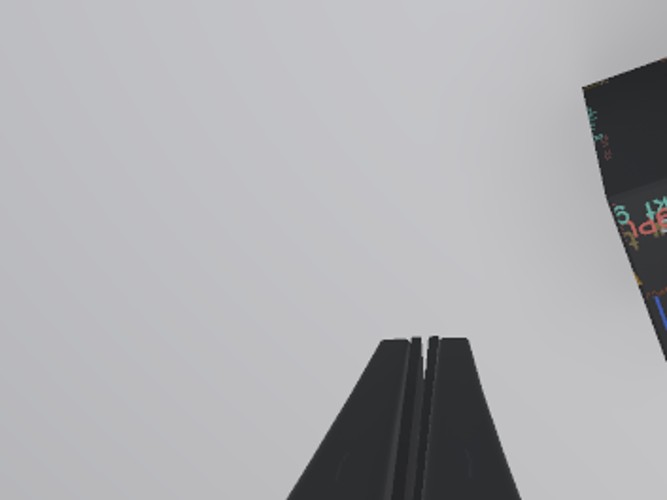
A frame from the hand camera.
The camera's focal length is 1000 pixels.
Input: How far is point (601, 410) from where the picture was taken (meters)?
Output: Roughly 0.27 meters
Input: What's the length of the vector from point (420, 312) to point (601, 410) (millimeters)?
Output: Roughly 58 millimeters
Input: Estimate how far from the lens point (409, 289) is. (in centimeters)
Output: Roughly 26 centimeters
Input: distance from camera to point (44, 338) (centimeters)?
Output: Roughly 28 centimeters
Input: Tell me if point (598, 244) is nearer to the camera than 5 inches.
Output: No
